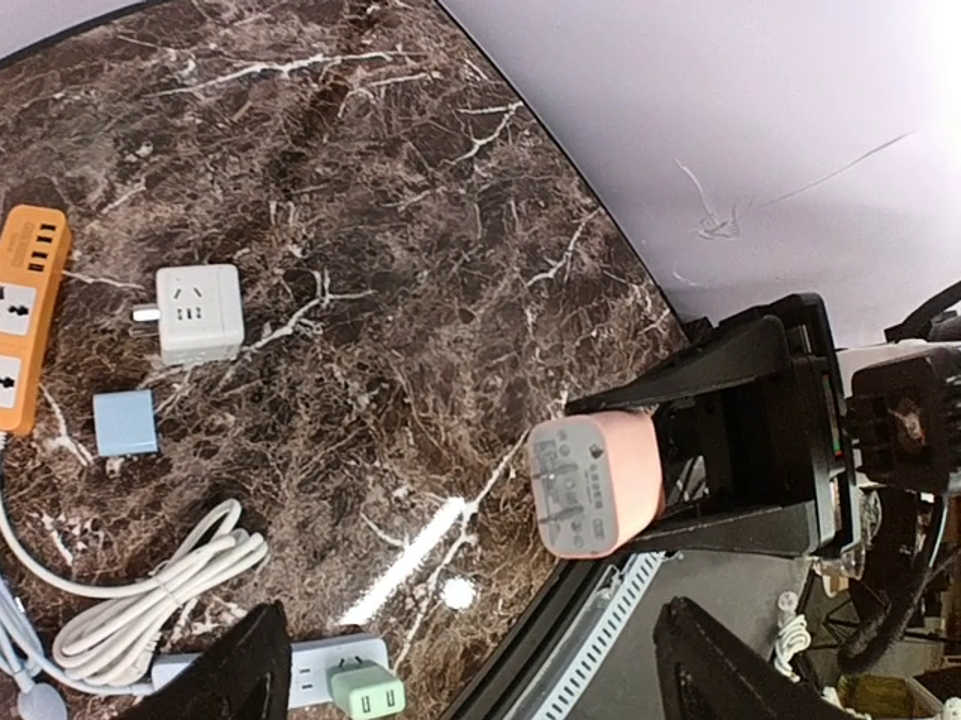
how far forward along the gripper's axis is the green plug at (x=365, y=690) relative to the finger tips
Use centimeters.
11 cm.
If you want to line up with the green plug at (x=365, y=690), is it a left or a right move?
Left.
